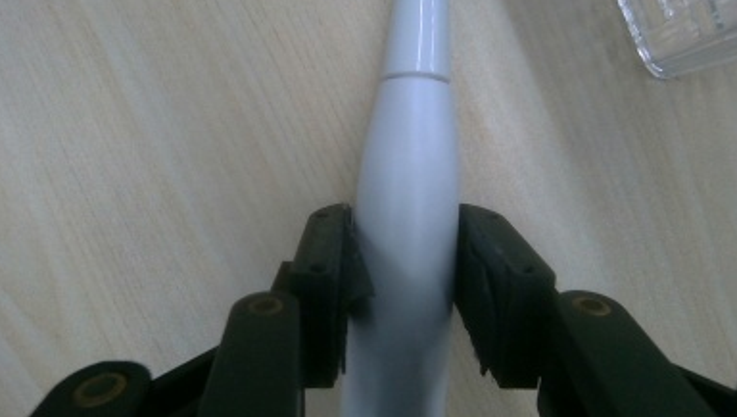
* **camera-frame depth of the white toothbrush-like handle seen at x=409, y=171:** 8.3 cm.
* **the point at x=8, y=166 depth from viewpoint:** 10.8 cm.
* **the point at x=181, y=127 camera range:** 10.7 cm.
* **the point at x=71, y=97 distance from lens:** 10.7 cm.
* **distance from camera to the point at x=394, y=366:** 8.6 cm.
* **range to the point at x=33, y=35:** 10.5 cm.
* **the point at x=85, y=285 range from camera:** 11.1 cm.
